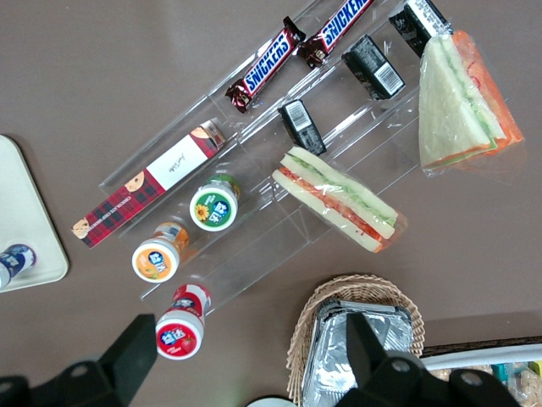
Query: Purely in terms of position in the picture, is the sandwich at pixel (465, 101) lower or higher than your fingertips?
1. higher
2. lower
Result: 1.
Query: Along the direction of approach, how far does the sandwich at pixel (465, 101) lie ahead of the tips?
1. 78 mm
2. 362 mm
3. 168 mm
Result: 3.
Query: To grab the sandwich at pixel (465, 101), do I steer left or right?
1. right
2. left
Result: 1.
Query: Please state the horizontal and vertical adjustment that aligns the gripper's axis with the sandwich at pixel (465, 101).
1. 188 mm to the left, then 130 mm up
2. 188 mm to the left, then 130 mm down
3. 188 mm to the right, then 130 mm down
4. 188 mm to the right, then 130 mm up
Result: 4.
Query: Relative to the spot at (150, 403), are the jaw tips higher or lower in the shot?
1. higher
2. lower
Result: 1.
